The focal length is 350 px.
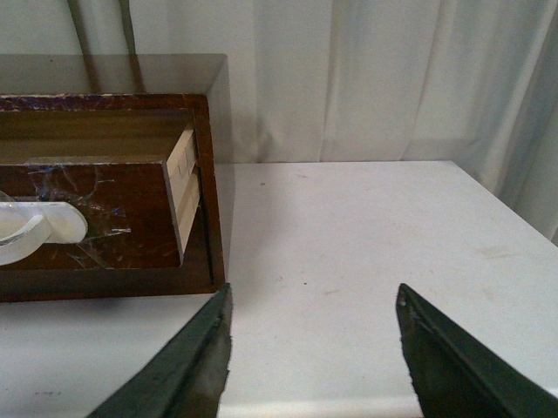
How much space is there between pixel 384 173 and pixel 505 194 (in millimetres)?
272

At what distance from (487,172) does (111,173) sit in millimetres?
706

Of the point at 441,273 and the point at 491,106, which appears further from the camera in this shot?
the point at 491,106

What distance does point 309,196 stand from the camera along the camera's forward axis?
584 mm

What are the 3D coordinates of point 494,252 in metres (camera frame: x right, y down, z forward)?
(0.290, 0.052, 0.462)

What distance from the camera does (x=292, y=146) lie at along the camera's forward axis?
2.196 ft

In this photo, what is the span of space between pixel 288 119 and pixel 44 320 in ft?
1.55

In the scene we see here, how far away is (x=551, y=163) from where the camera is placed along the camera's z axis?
2.004 ft

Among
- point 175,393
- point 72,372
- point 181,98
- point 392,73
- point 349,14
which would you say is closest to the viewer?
point 175,393

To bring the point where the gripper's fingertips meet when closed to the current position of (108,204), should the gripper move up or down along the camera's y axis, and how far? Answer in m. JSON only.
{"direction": "up", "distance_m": 0.028}

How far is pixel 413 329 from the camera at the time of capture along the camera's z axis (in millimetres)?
87

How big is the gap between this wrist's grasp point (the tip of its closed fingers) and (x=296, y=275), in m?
0.32

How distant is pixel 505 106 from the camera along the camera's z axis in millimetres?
614

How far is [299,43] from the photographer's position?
0.56 m

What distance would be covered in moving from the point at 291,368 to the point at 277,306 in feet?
0.25

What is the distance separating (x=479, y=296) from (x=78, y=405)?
41.0cm

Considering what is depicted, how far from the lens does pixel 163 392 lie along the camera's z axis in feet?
0.20

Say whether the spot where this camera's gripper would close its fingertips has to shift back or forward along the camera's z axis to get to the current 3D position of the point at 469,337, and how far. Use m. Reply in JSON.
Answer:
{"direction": "back", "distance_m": 0.023}

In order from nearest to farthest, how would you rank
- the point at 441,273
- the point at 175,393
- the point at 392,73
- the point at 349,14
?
the point at 175,393
the point at 441,273
the point at 349,14
the point at 392,73

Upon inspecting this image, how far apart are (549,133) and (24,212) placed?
0.76 meters

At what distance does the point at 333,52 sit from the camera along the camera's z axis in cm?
56.6

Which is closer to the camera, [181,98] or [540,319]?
[181,98]

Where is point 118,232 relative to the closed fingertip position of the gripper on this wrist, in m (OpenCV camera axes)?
(-0.110, -0.010, 0.120)

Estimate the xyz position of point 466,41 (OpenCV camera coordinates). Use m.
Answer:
(0.309, -0.285, 0.568)

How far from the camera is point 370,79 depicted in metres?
0.59

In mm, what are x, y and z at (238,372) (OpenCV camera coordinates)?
(-36, 142, 307)

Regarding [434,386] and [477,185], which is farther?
[477,185]
